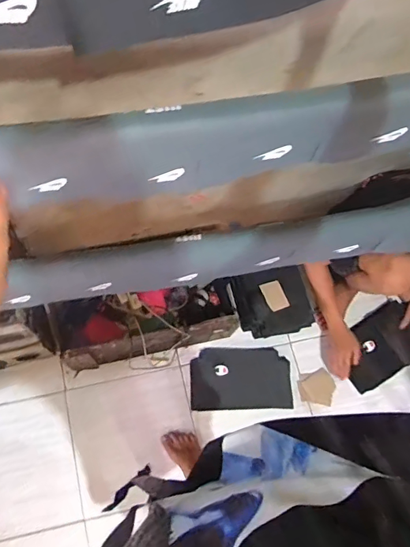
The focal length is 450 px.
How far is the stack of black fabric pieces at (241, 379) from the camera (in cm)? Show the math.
Edge pixels: (190, 380), (290, 377)
True span ≈ 33.2 cm
Span in pixels = √((290 − 190)² + (380 − 377)²) = 100 px
Depth = focal length × true span ÷ span in pixels = 450 × 33.2 ÷ 100 = 149.4 cm
